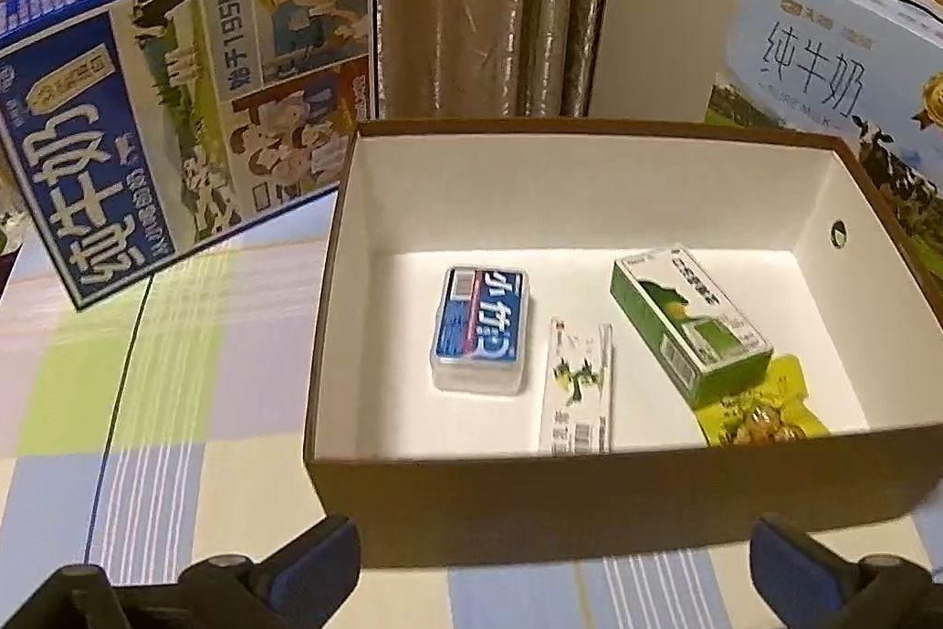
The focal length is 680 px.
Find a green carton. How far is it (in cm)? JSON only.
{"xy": [688, 321], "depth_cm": 42.9}
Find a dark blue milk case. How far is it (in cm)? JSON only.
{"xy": [182, 81], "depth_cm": 36.9}
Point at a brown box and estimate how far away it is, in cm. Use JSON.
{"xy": [629, 502], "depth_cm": 30.6}
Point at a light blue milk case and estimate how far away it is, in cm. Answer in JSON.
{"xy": [875, 81], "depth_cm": 46.4}
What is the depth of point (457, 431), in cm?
40.6
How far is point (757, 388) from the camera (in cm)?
43.9
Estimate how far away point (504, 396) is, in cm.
42.4
